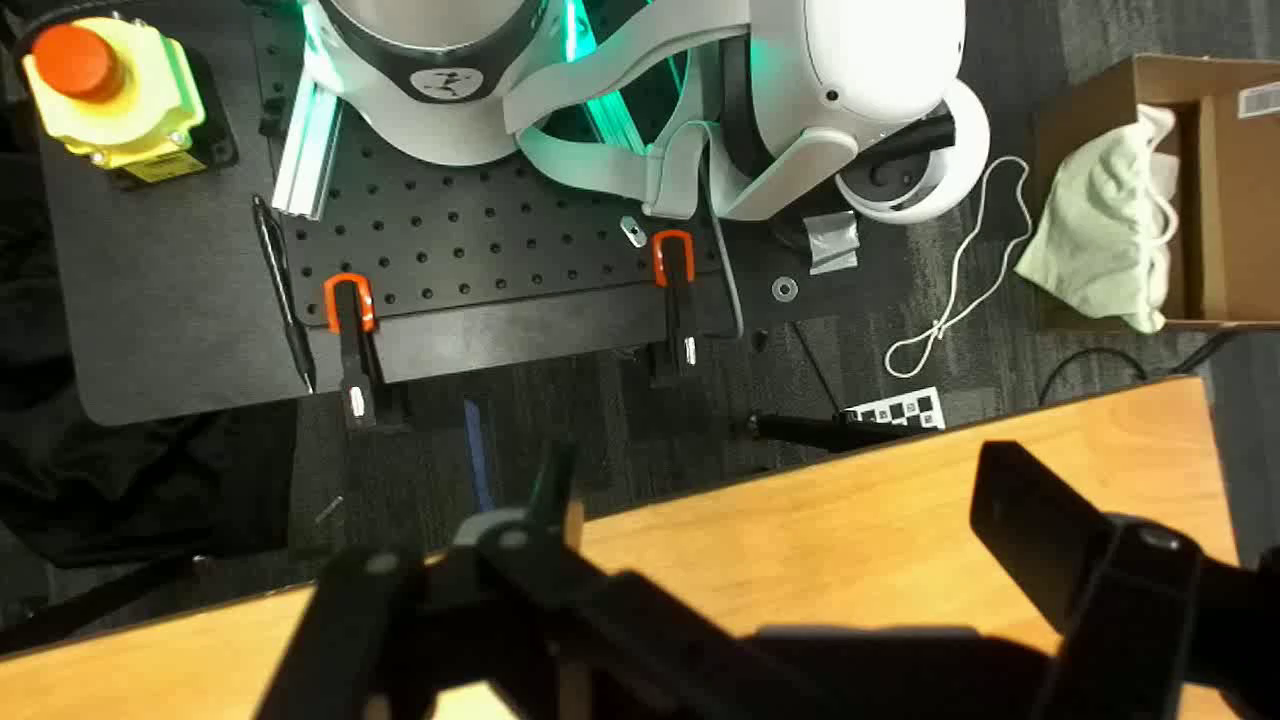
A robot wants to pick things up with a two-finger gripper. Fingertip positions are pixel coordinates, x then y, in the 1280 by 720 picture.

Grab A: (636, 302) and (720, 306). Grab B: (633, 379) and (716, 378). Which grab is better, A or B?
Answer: A

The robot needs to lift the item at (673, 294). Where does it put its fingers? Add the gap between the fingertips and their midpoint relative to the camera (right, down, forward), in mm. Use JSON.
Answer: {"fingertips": [[651, 304], [707, 298]], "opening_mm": 43, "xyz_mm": [27, -46, 541]}

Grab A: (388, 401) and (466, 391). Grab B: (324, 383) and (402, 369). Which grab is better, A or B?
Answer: B

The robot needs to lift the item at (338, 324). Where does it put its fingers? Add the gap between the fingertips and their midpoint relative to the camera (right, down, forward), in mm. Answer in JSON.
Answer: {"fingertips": [[331, 352], [387, 345]], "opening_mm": 38, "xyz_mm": [-194, -11, 503]}

